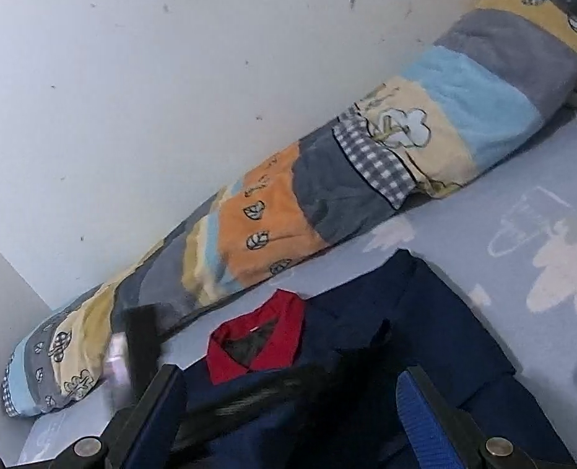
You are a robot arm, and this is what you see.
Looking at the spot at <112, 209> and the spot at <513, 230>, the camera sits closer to the spot at <513, 230>.
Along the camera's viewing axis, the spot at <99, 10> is 90 centimeters out.
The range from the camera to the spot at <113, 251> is 123 centimeters.
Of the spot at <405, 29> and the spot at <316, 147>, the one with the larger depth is the spot at <405, 29>.
